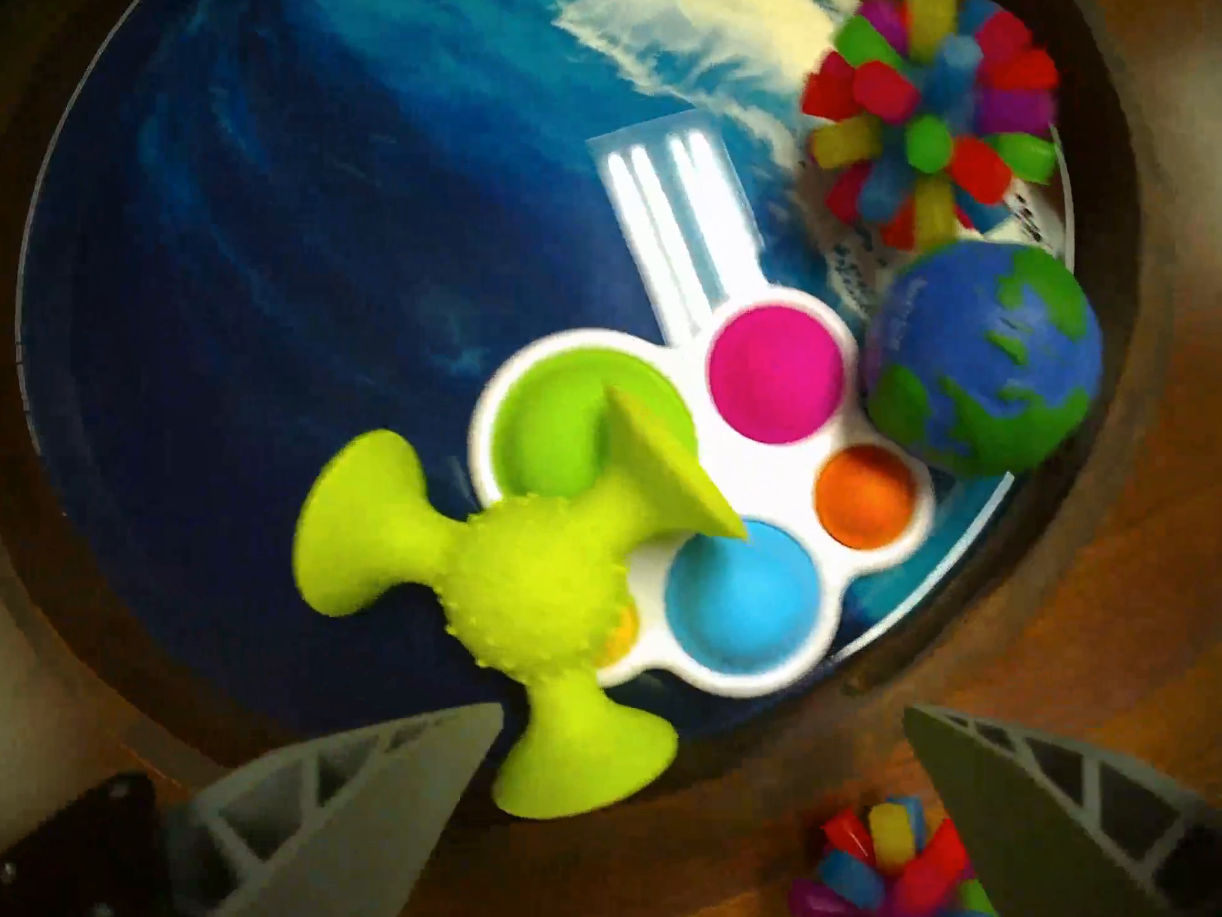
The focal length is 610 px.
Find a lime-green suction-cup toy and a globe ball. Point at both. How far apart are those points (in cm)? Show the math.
Lime-green suction-cup toy: pixel (508, 569), depth ≈ 13.5 cm
Globe ball: pixel (983, 357), depth ≈ 14.0 cm
Offset in the image plane ≈ 12.1 cm
Depth offset = 14.0 - 13.5 = 0.5 cm
Total distance = √(offset in the image plane² + depth offset²) = √(12.1² + 0.5²) = 12.1 cm
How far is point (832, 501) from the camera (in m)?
0.190
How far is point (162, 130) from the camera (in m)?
0.168
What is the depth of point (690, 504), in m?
0.135
